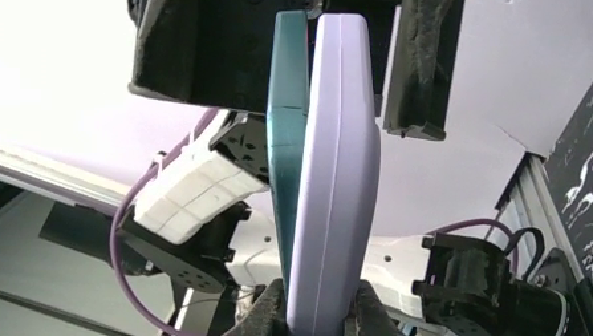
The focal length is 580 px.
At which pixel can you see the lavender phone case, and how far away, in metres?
[344, 164], 0.101 metres

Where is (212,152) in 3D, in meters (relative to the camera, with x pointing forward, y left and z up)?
(0.404, 0.056, 0.010)

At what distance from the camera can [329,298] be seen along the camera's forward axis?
0.108 meters

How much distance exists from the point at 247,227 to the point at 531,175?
416 mm

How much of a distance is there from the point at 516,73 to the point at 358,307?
2.278ft

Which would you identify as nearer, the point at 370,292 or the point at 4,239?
the point at 370,292

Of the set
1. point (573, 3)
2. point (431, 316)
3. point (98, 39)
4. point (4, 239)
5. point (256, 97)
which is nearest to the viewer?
point (256, 97)

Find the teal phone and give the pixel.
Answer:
(288,97)

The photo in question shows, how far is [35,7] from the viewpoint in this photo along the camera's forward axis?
80.5 centimetres

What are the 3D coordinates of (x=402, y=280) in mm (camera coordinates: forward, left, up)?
(502, -95, -101)

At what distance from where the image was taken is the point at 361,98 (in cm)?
10.6

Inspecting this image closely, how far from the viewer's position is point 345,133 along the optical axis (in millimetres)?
102

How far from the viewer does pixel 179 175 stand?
46.1cm

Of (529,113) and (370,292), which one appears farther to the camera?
(529,113)

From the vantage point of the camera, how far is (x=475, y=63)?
0.741 m

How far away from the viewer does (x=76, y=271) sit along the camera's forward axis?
345.6cm

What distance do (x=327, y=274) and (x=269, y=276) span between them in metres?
0.450

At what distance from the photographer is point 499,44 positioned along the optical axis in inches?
28.53

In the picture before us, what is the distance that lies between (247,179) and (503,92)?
46.5 cm
